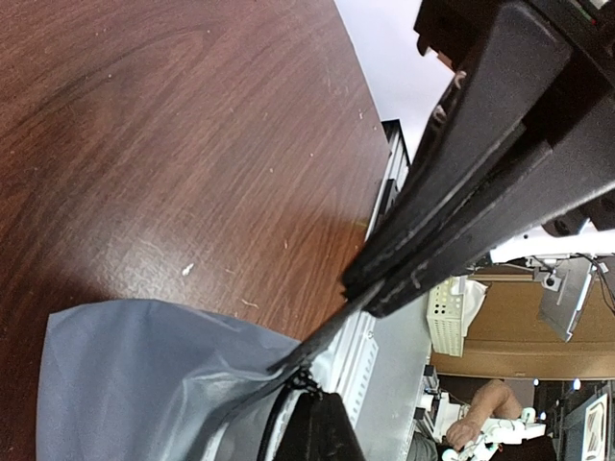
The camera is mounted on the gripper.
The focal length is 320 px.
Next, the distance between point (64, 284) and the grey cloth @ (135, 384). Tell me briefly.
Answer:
Just about 2.5 inches.
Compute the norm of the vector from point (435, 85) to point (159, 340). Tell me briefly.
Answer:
Best guess: 19.2 inches.
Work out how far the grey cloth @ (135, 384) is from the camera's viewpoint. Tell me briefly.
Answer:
Roughly 3.1 inches.
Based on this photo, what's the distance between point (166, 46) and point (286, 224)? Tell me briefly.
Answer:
Estimated: 6.1 inches.
